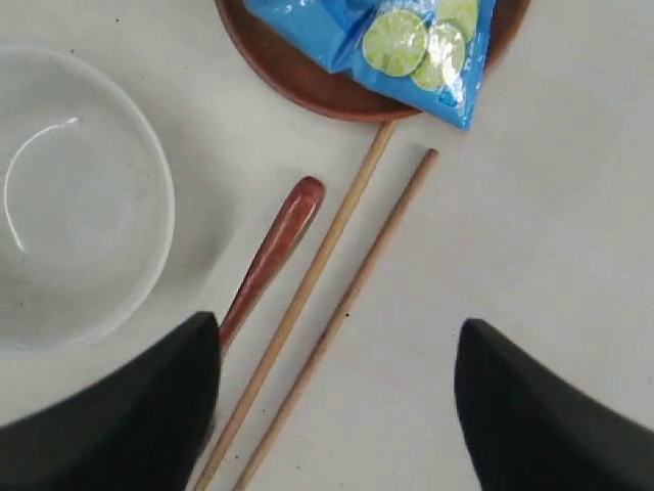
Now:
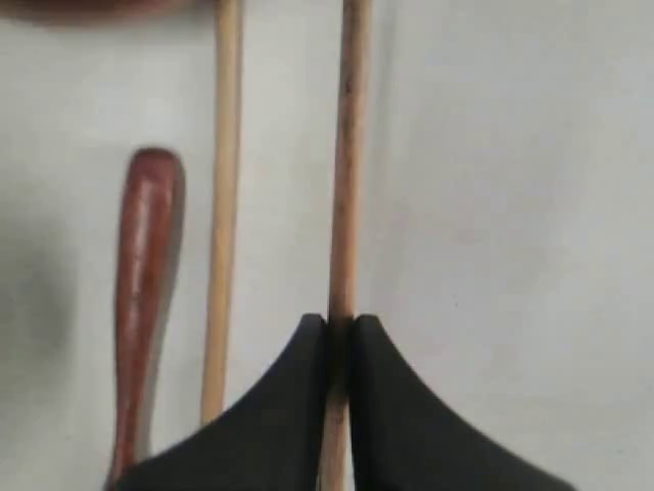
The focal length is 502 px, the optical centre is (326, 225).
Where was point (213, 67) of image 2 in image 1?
[366, 149]
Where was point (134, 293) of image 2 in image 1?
[269, 254]
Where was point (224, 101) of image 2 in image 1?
[364, 169]
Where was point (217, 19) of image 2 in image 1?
[379, 130]
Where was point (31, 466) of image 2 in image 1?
[146, 334]
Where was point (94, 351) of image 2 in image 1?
[221, 278]
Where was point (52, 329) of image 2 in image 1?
[204, 256]
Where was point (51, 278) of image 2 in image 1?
[219, 226]
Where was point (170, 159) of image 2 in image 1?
[320, 186]
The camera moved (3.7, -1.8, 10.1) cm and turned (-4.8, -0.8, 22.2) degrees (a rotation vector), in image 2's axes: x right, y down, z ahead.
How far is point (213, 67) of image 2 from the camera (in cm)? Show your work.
Same point in image 1: (366, 149)
Lens distortion: small
Without the rotation = (366, 149) rotated by (4.8, 0.8, -22.2) degrees = (333, 95)
Disparity in x = 333 - 213 = 120 px
Pixels from centre = 333 - 326 = 7 px
Depth = (focal length · move right - pixels from centre · move ahead) / disparity = (502 · 3.7 - 7 · 10.1) / 120 = (1857.4 - 70.7) / 120 = 1786.7 / 120 = 14.9 cm
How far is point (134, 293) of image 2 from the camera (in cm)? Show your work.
Same point in image 1: (269, 254)
Lens distortion: small
Without the rotation = (269, 254) rotated by (4.8, 0.8, -22.2) degrees = (283, 231)
Disparity in x = 283 - 134 = 149 px
Pixels from centre = 283 - 326 = -43 px
Depth = (focal length · move right - pixels from centre · move ahead) / disparity = (502 · 3.7 - (-43) · 10.1) / 149 = (1857.4 - (-434.3)) / 149 = 2291.7 / 149 = 15.4 cm
